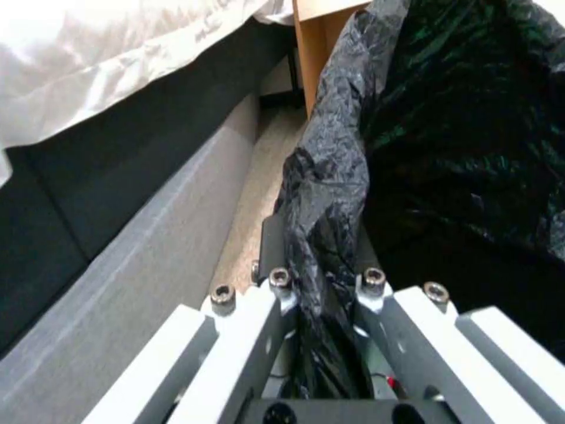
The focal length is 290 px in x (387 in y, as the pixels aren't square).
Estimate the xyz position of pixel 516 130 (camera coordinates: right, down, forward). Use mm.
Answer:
(147, -38, 180)

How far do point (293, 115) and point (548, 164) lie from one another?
1044 millimetres

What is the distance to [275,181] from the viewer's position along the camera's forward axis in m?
0.840

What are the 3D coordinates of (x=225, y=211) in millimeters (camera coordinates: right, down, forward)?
(-134, 1, 675)

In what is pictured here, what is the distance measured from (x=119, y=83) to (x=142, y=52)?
0.162 ft

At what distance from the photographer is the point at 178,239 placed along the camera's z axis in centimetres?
47.9

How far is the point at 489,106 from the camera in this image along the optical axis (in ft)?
0.585

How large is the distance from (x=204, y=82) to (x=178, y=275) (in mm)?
291

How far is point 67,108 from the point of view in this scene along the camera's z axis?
30.1 centimetres

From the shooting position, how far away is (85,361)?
1.069 ft

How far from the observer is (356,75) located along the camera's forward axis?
12.9 centimetres

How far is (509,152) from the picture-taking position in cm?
18.7

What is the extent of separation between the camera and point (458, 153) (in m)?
0.198

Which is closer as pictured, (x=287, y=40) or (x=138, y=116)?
(x=138, y=116)

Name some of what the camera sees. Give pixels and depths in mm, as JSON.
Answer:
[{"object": "trash bin", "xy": [447, 136], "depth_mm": 194}]

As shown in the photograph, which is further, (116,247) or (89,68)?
(116,247)

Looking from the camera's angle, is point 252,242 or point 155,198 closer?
point 155,198

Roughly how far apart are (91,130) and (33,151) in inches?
2.65
